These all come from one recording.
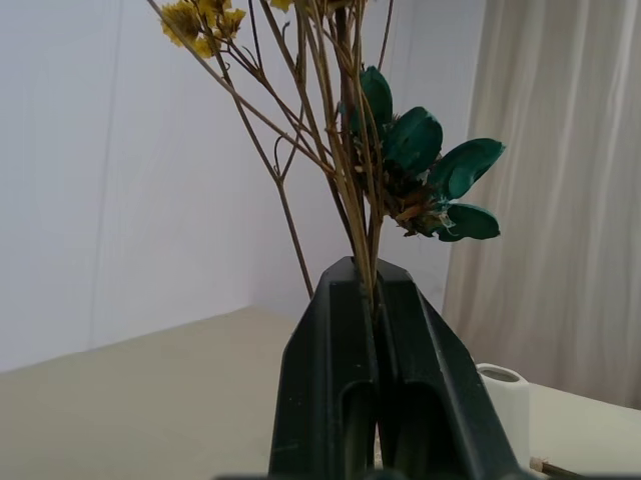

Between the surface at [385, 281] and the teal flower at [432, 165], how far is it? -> ~3.2 centimeters.
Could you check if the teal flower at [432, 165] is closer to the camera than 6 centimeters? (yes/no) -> No.
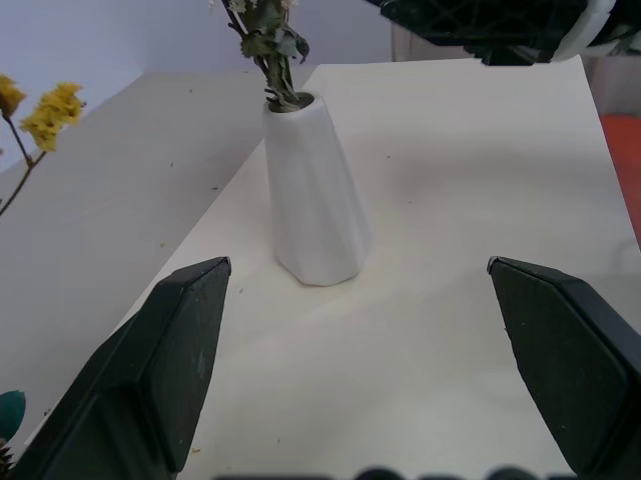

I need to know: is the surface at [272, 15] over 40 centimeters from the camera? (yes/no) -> No.
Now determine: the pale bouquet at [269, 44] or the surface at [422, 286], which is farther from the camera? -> The surface at [422, 286].
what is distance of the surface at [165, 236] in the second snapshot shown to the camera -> ~43.1 centimeters.
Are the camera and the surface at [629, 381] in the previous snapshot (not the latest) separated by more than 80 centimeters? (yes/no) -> Yes.
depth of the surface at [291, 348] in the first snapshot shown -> ~6.6 centimeters.
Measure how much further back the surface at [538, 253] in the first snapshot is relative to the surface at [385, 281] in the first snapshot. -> ~106.9 centimeters.
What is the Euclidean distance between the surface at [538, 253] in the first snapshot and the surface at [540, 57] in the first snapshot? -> ~57.6 centimeters.
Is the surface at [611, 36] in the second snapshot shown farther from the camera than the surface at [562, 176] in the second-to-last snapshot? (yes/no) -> No.
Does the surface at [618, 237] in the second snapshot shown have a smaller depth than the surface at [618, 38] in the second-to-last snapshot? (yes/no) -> Yes.
